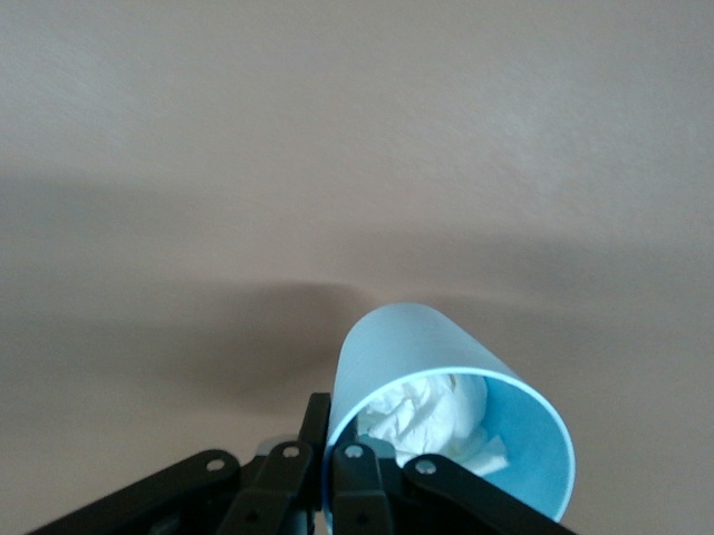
[INFO] small light-blue plastic tumbler position in the image: (x=441, y=408)
